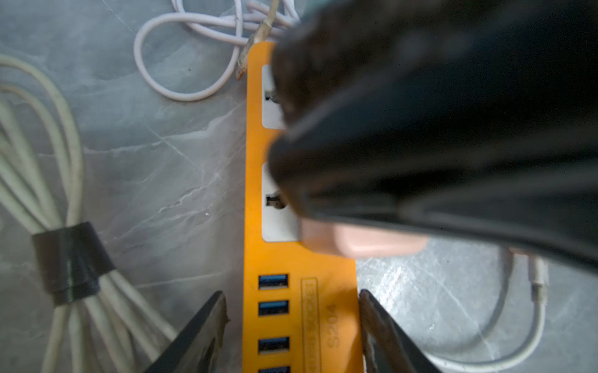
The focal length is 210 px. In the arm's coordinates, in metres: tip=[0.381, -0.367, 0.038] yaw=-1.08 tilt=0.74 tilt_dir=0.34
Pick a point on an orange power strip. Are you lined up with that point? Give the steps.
Orange power strip: at (291, 265)
Where the gripper would land, going straight down: (292, 301)
Gap right in the picture ≈ -0.002 m
Gap up in the picture ≈ 0.016 m
Picture right, in the arm's axes = (cos(yaw), sin(yaw)) = (cos(-1.08), sin(-1.08)) = (0.471, -0.882)
Picture up, in the arm's axes = (-sin(yaw), cos(yaw)) = (0.882, 0.471)
Move = gap right × picture right + gap up × picture up = -0.002 × (0.471, -0.882) + 0.016 × (0.882, 0.471) = (0.013, 0.009) m
Target = tip + move = (0.381, -0.367) + (0.013, 0.009) = (0.394, -0.358) m
Length of the move = √(0.013² + 0.009²) = 0.016 m
Lined up (within 0.02 m)? 0.016 < 0.02, so yes
